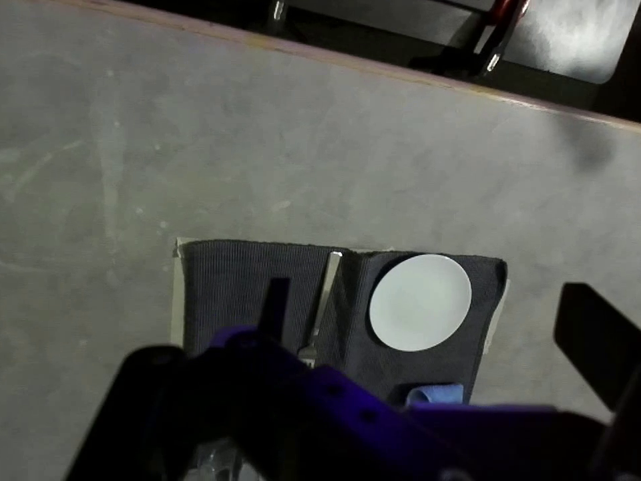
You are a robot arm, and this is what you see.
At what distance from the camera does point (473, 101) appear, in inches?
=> 22.2 in.
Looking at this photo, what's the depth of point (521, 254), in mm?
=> 654 mm.
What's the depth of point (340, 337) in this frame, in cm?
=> 63.6 cm.
